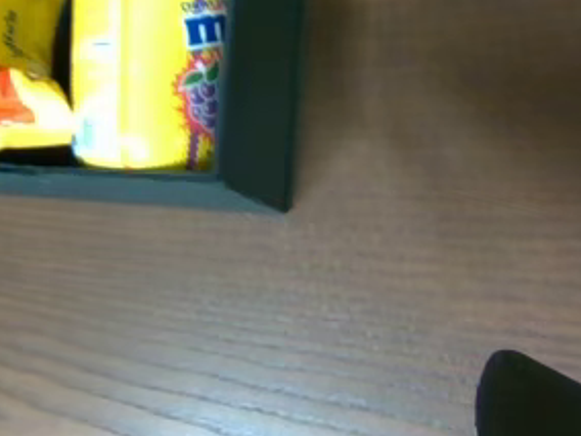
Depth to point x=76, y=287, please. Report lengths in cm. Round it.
27 centimetres
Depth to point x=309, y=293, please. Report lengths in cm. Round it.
25 centimetres
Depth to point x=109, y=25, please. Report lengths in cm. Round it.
18 centimetres
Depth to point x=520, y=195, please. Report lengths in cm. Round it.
24 centimetres
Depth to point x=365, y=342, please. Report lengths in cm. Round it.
25 centimetres
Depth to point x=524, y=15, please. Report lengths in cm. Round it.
25 centimetres
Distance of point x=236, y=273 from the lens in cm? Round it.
26 centimetres
